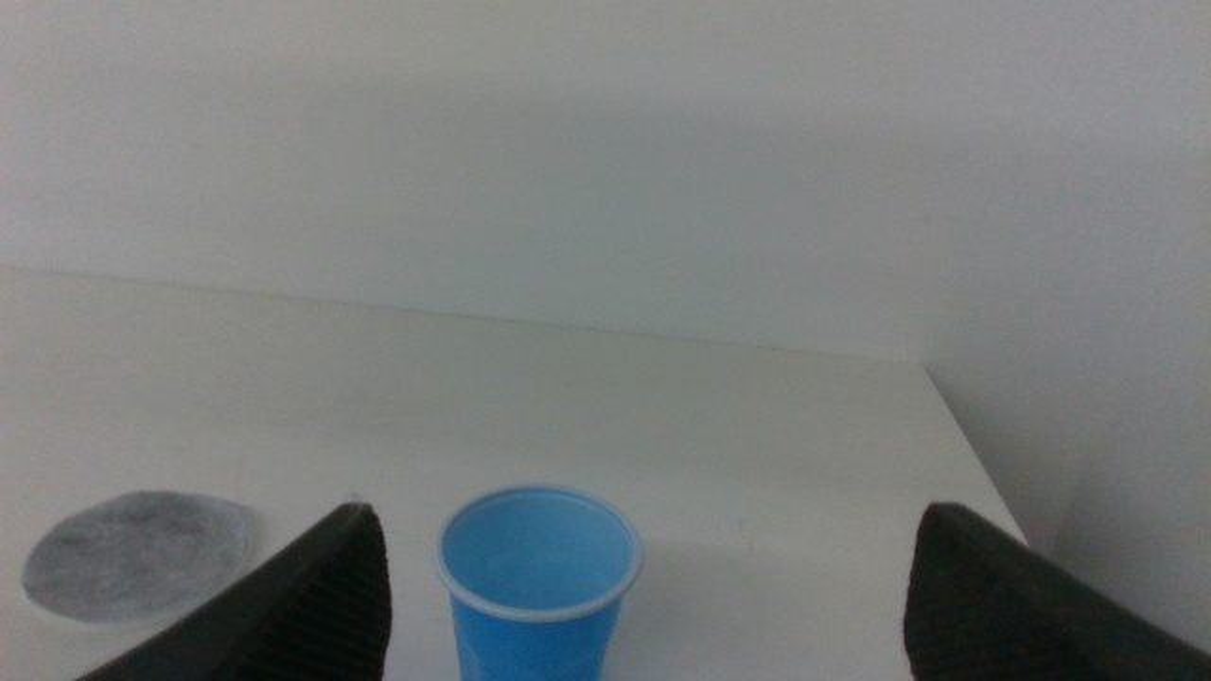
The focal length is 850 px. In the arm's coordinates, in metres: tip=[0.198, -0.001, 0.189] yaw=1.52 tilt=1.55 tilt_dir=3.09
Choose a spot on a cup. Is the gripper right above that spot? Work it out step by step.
Cup: pixel (544, 576)
Spot straight below the gripper: below the image
Gap right in the image ≈ -0.019 m
Gap up in the image ≈ 0.182 m
Image right, in the arm's axes = (cos(yaw), sin(yaw)) = (cos(1.52), sin(1.52)) = (0.051, 0.999)
Image up, in the arm's axes = (-sin(yaw), cos(yaw)) = (-0.999, 0.051)
Move = gap right * image right + gap up * image up = -0.019 * (0.051, 0.999) + 0.182 * (-0.999, 0.051) = (-0.183, -0.010) m
Target = tip + move = (0.198, -0.001) + (-0.183, -0.010) = (0.015, -0.011) m
Distance to move = sqrt((-0.183)^2 + (-0.010)^2) = 0.183 m
Lined up (within 0.02 m)? 0.183 >= 0.02, so no
